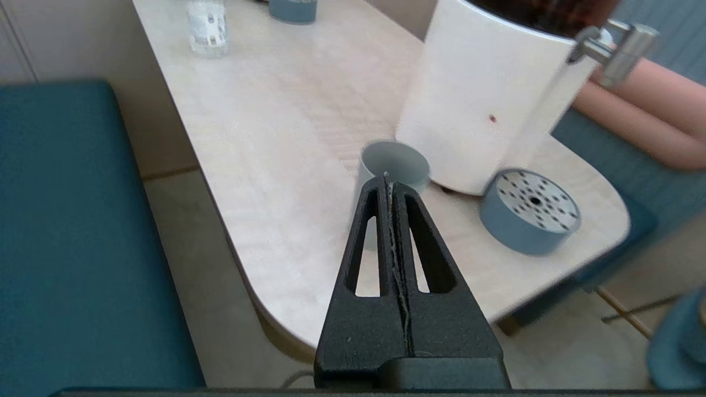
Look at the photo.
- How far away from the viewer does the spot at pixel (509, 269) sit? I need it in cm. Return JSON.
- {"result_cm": 46.8}
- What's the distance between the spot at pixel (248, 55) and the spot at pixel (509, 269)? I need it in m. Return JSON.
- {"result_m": 0.658}
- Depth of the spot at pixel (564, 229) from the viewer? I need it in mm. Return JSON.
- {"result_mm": 478}
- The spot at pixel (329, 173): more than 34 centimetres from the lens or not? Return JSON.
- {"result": true}
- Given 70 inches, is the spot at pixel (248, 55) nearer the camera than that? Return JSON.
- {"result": true}
